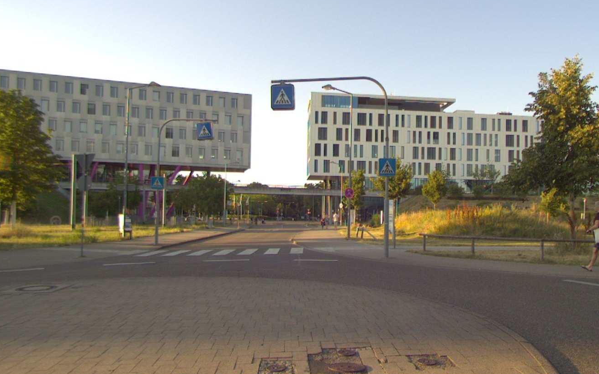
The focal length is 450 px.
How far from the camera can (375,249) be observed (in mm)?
16825

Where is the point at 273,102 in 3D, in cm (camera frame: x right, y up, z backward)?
(-88, 283, -1597)

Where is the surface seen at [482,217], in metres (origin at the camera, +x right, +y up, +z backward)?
(11.51, -1.85, -27.40)

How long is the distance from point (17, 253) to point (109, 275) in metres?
8.14

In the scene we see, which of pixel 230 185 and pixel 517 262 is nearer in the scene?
pixel 517 262

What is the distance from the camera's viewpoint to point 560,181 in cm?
1551

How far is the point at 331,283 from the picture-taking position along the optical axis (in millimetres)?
9249

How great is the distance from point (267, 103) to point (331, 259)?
5762 mm

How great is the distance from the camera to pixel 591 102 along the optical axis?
14.6m

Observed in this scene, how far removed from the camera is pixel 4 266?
531 inches

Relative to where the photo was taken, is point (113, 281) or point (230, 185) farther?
point (230, 185)

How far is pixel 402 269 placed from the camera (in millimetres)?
11213

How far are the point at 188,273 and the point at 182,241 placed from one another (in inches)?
540

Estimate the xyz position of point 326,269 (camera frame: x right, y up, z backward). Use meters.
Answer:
(0.71, -2.05, -11.53)

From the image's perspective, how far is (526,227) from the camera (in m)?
25.9

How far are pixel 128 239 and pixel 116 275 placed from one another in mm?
13374

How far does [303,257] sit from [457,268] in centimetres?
505

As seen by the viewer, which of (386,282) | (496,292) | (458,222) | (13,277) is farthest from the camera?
(458,222)

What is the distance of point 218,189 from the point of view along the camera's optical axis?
69216 millimetres

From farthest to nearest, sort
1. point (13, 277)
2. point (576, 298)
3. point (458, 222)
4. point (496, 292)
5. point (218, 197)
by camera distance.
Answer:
1. point (218, 197)
2. point (458, 222)
3. point (13, 277)
4. point (496, 292)
5. point (576, 298)

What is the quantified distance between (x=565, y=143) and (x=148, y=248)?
56.4 ft

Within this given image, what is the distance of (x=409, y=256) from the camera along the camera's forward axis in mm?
14335

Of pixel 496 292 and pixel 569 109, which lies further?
pixel 569 109
